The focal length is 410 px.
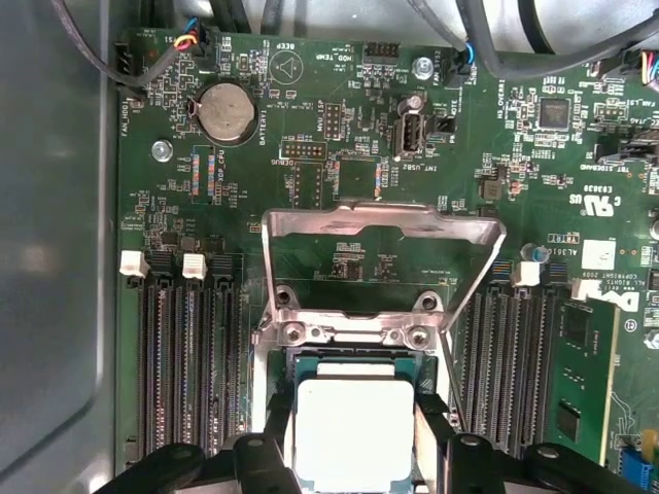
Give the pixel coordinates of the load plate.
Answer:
(383, 213)

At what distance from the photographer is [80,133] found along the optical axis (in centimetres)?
13.2

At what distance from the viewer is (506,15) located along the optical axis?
165 millimetres

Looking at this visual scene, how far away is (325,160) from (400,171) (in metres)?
0.029

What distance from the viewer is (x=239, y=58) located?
0.495 ft

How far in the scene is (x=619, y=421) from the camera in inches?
6.55

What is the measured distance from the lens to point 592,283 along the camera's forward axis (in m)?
0.140

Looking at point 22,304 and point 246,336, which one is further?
point 246,336

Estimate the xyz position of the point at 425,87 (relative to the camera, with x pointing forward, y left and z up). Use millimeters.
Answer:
(154, -37, 63)

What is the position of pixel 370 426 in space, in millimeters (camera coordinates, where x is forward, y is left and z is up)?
(145, -15, -62)

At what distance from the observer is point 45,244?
0.118 metres

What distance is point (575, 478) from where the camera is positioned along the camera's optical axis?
9.2 centimetres

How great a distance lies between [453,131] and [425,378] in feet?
0.313

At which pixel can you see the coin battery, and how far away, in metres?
(228,112), 0.146 metres

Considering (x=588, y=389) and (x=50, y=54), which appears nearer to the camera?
(x=50, y=54)

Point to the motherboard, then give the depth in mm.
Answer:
[330, 114], 153 mm

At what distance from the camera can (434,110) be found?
0.155m

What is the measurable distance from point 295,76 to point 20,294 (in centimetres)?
11.3

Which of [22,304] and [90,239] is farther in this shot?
[90,239]

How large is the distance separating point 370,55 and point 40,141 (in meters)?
0.110
